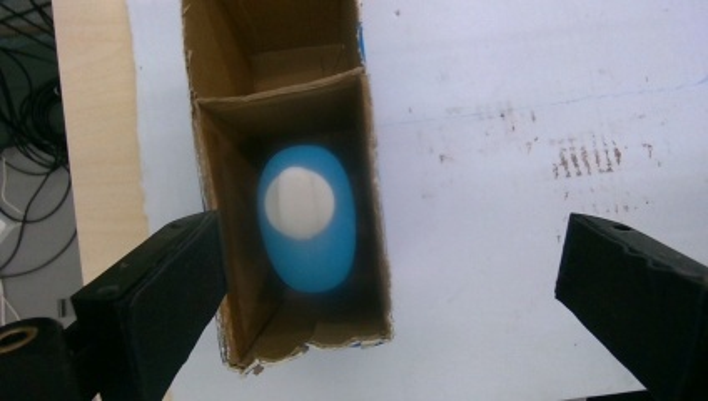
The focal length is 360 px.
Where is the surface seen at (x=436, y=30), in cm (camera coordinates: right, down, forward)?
(8.6, -17.4, 36.9)

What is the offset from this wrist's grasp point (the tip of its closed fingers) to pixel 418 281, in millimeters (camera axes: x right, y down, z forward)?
(55, 74, 249)

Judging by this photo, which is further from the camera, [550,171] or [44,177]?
[44,177]

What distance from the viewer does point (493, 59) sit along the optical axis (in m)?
0.37

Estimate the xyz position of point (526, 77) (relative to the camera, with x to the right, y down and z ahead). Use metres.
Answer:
(0.179, -0.126, 0.369)

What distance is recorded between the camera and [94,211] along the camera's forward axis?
367 mm

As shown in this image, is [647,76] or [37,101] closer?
[647,76]

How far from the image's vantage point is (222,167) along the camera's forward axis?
0.22 meters

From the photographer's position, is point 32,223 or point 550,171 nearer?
point 550,171

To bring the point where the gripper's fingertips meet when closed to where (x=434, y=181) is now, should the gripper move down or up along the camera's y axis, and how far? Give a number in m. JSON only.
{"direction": "up", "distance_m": 0.026}

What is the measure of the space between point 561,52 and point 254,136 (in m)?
0.32

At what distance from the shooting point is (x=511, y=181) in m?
0.36

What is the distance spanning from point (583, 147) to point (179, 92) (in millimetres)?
414

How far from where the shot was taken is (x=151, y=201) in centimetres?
35.9

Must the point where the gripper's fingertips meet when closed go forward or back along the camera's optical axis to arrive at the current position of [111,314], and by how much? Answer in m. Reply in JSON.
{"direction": "back", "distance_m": 0.054}

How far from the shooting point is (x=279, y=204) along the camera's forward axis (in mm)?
166

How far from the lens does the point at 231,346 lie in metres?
0.20

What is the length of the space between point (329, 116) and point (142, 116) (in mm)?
213

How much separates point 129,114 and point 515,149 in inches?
15.60

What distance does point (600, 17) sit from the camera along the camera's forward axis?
371mm

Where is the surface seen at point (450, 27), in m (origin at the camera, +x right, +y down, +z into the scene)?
(0.100, -0.178, 0.370)

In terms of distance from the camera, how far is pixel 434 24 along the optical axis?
0.37 meters

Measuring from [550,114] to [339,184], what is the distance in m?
0.29

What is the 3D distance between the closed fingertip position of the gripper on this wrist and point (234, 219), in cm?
14.9

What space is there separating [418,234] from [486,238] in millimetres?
69
